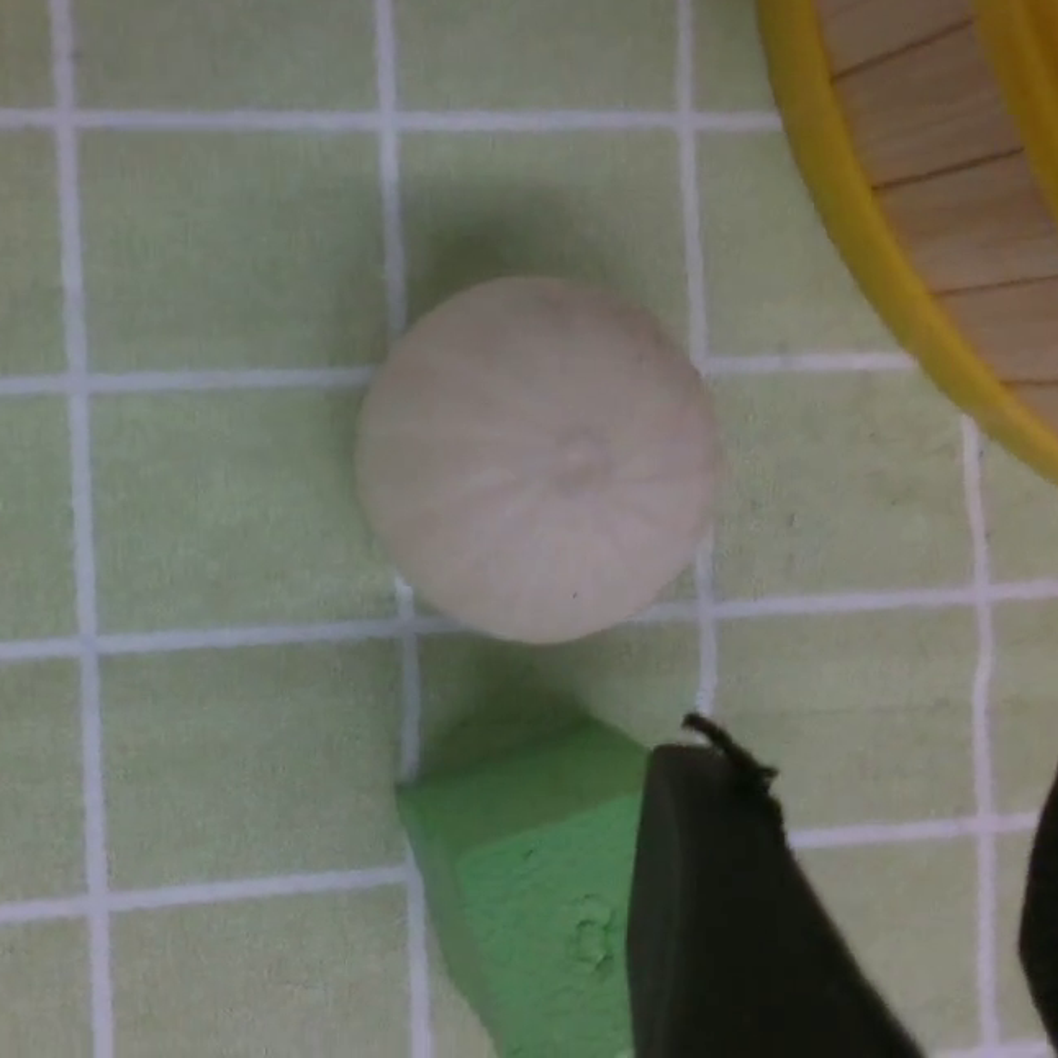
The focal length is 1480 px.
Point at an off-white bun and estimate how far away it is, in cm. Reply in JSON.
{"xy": [534, 425], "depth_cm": 19.4}
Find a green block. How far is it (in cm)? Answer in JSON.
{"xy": [519, 822], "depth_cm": 19.8}
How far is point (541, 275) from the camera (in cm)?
22.7
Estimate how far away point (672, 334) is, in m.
0.231
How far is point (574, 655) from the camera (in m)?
0.229
